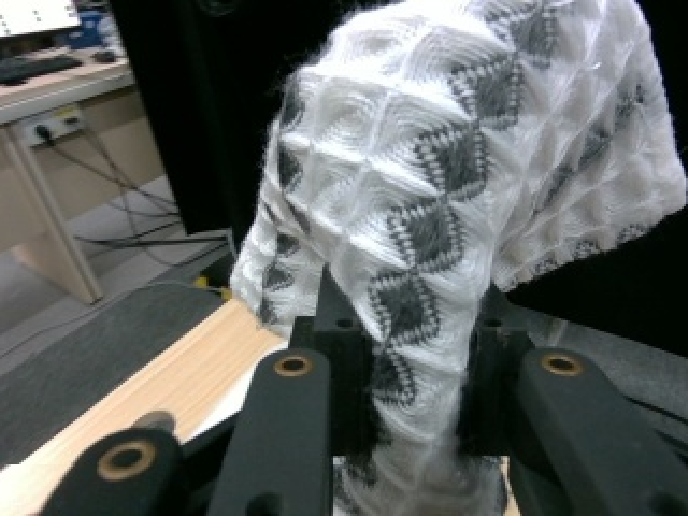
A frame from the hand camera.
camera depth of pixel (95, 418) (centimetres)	52.0
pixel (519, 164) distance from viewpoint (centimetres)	7.6
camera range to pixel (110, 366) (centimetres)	145.0
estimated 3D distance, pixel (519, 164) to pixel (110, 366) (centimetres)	159.9
